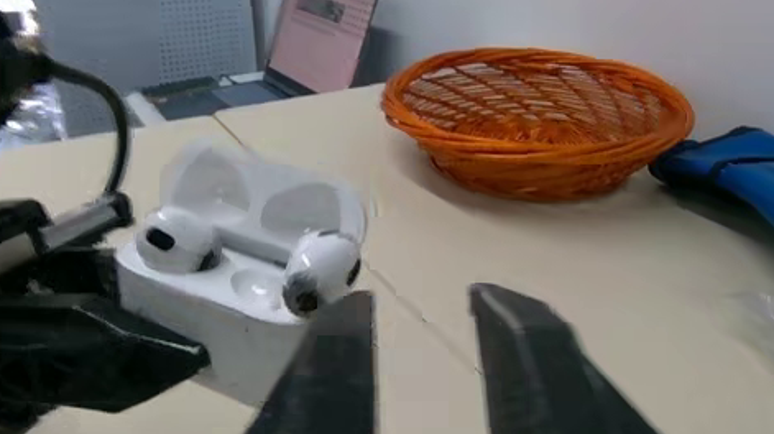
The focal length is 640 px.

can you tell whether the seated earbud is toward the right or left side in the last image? left
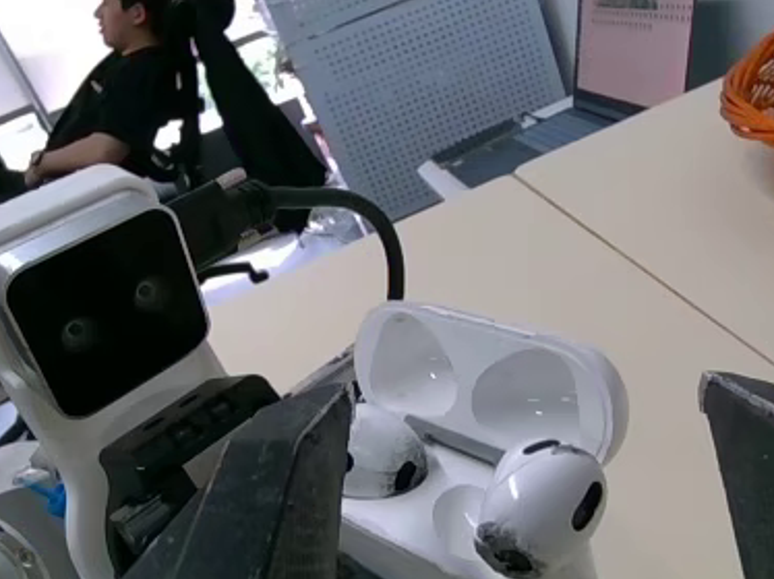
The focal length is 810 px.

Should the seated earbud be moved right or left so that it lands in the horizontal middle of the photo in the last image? left
